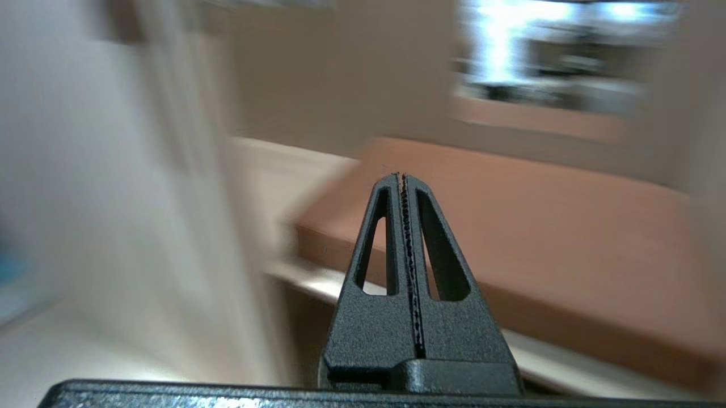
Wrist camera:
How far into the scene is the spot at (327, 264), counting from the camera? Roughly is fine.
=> Estimated at 69 cm.
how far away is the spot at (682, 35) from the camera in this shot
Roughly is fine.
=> It's about 61 cm away.
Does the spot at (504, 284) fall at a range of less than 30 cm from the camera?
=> no
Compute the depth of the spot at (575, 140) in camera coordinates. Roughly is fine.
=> It's 77 cm away.
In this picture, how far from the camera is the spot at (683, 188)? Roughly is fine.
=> The camera is 71 cm from the spot at (683, 188).
